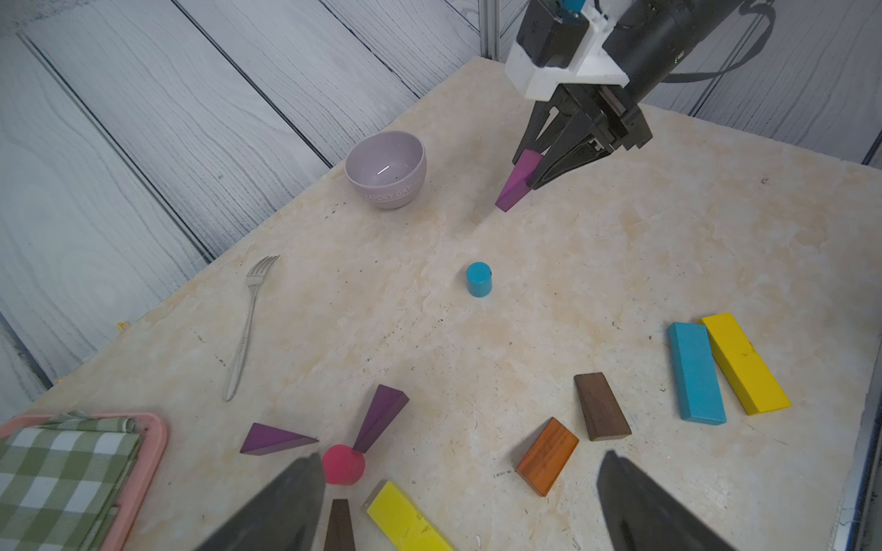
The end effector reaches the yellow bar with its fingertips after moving 3.8 centimeters to the left, 18.4 centimeters down and 8.6 centimeters forward.
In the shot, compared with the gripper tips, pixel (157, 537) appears lower.
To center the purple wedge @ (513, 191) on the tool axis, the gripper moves 6.3 centimeters to the right and 3.2 centimeters up.
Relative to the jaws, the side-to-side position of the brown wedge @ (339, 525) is 9.4 centimeters to the left.
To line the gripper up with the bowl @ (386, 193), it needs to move 8.6 centimeters to the left.
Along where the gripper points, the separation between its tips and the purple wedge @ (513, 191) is 25.9 centimeters.
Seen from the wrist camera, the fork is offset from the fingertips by 24.7 centimeters to the left.
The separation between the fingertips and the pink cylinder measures 21.4 centimeters.
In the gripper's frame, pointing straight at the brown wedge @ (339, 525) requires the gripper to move down.
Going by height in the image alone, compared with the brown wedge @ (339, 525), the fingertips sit higher.
